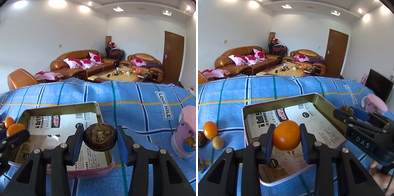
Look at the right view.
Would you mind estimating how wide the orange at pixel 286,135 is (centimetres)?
3cm
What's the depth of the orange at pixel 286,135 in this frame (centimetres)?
9cm
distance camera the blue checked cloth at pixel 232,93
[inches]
9in
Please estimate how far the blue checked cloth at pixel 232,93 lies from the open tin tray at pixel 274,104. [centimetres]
12cm
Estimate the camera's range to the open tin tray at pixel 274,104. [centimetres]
21cm
